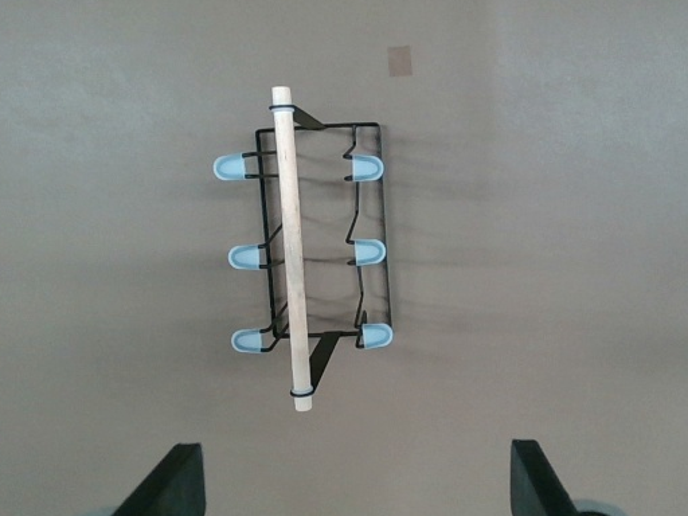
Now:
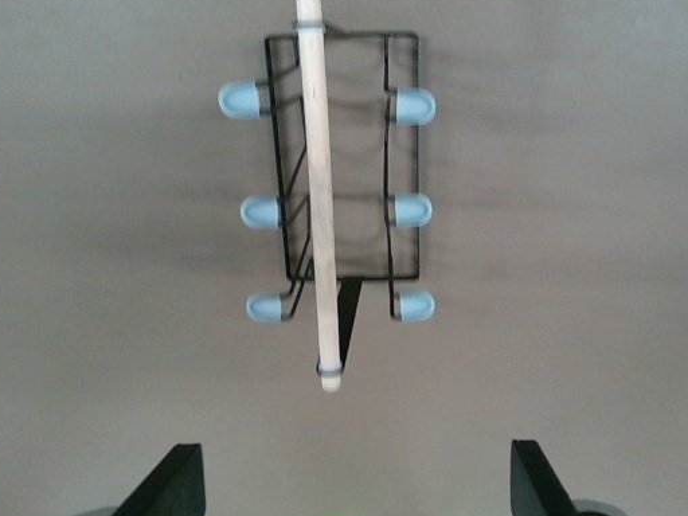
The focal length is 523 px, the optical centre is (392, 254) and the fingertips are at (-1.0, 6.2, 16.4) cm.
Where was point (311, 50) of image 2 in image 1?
[282, 124]
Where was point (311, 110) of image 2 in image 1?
[283, 169]
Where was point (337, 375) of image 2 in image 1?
[309, 397]
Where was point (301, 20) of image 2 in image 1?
[275, 103]
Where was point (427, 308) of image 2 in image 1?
[387, 337]
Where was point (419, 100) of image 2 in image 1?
[370, 163]
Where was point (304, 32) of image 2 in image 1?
[277, 111]
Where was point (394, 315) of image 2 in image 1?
[358, 345]
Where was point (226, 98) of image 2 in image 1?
[219, 166]
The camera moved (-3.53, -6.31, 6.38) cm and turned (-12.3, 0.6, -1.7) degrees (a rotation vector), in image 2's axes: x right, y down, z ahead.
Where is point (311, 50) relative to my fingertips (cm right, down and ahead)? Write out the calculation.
Same point in image 1: (282, 124)
Lens distortion: small
Corrected for the turn = (282, 124) rotated by (12.3, -0.6, 1.7) degrees = (273, -8)
Shift in y = -8 - 50 = -58 px
Pixels from centre = -8 - 254 = -262 px
Depth = (focal length · move down - pixels from centre · move ahead) / shift = (523 · (-6.31) - (-262) · 6.38) / (-58) = (-3300.13 - (-1671.56)) / (-58) = -1628.57 / (-58) = 28.1 cm
Right of the camera = (x - centre x) · depth / focal length = (311 - 392) · 28.1 / 523 = -4.4 cm
Down from the camera = (y - centre y) · depth / focal length = (50 - 254) · 28.1 / 523 = -11.0 cm
Offset = (right, down, depth) - fingertips = (-4.4, -11.0, 28.1) - (-1.0, 6.2, 16.4) = (-3.4, -17.2, 11.7) cm
Between the fingers? no
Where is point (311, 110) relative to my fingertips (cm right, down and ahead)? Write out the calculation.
Same point in image 1: (283, 169)
Lens distortion: small
Corrected for the turn = (283, 169) rotated by (12.3, -0.6, 1.7) degrees = (275, 44)
Shift in y = 44 - 110 = -66 px
Pixels from centre = 44 - 254 = -210 px
Depth = (focal length · move down - pixels from centre · move ahead) / shift = (523 · (-6.31) - (-210) · 6.38) / (-66) = (-3300.13 - (-1339.8)) / (-66) = -1960.33 / (-66) = 29.7 cm
Right of the camera = (x - centre x) · depth / focal length = (311 - 392) · 29.7 / 523 = -4.6 cm
Down from the camera = (y - centre y) · depth / focal length = (110 - 254) · 29.7 / 523 = -8.2 cm
Offset = (right, down, depth) - fingertips = (-4.6, -8.2, 29.7) - (-1.0, 6.2, 16.4) = (-3.6, -14.4, 13.3) cm
Between the fingers? no
